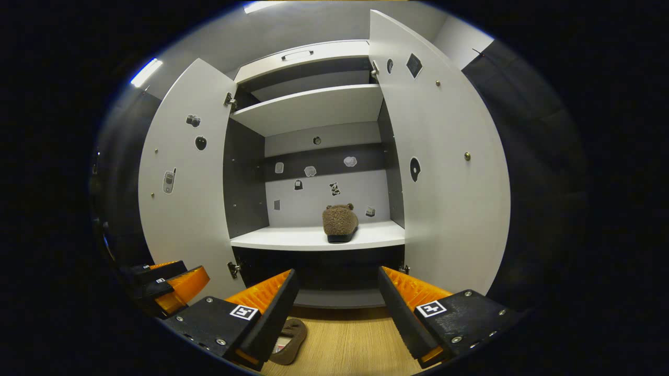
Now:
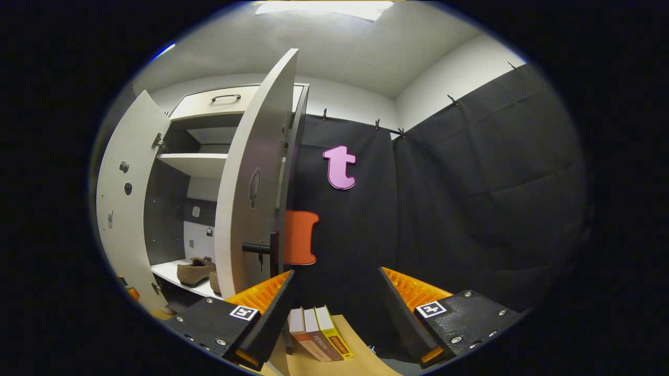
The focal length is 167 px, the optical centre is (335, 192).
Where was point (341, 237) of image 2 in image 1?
hidden
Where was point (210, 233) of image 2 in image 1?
[299, 185]
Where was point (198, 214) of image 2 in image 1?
[283, 170]
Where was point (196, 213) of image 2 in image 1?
[280, 169]
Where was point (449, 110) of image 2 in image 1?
[479, 59]
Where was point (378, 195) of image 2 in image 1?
hidden
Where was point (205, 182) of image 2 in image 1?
[282, 138]
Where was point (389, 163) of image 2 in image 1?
hidden
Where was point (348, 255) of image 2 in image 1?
hidden
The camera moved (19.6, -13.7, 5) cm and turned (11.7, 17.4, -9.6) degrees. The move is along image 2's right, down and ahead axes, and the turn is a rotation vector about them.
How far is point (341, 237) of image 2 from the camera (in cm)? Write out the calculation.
Match in image 1: hidden, so can't triangulate
Depth by eye ~ 78.3 cm
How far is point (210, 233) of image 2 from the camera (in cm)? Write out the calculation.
Match in image 1: (299, 185)
Lens distortion: too large to triangulate
Depth by eye ~ 53.6 cm
